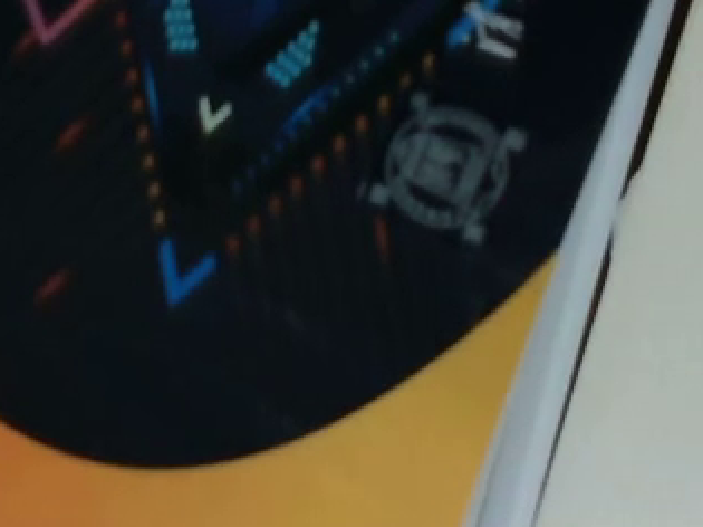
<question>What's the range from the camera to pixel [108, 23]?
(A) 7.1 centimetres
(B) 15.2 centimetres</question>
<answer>(B)</answer>
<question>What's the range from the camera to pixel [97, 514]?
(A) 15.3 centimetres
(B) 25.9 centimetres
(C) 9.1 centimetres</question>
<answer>(A)</answer>
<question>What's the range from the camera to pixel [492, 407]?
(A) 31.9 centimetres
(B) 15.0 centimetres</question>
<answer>(B)</answer>
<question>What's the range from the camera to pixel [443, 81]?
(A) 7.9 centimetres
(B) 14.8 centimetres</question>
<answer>(B)</answer>
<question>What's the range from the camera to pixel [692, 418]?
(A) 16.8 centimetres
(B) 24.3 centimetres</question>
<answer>(B)</answer>
